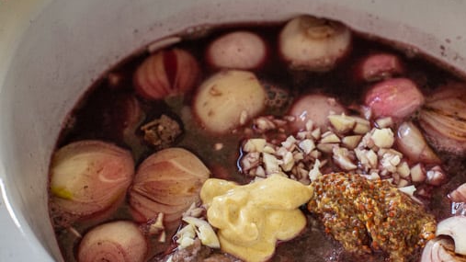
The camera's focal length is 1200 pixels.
What does the red onion piece at (90, 176) measure across? Use cm. A rough figure will do. 4 cm
How long would the dollop of grainy mustard at (370, 216) be if I held it up to a ruler? Use cm. A rough figure will do. 5 cm
